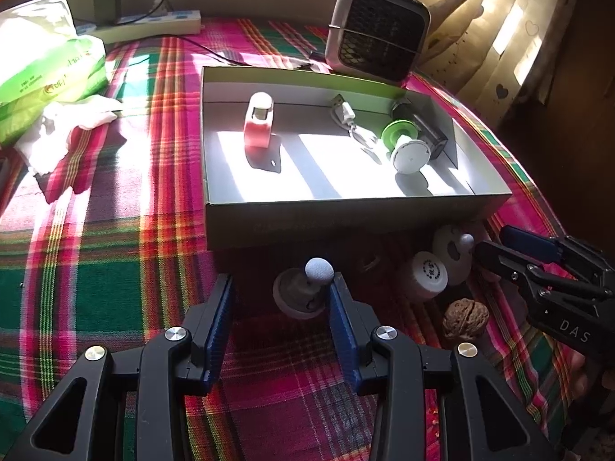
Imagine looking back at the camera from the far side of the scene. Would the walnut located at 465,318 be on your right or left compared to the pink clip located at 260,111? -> left
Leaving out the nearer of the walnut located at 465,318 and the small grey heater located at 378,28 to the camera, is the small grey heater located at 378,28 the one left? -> yes
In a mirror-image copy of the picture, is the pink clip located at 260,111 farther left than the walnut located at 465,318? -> no
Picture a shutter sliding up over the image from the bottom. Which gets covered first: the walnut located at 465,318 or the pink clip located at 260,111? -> the walnut
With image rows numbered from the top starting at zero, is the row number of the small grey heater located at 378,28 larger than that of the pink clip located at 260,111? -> no
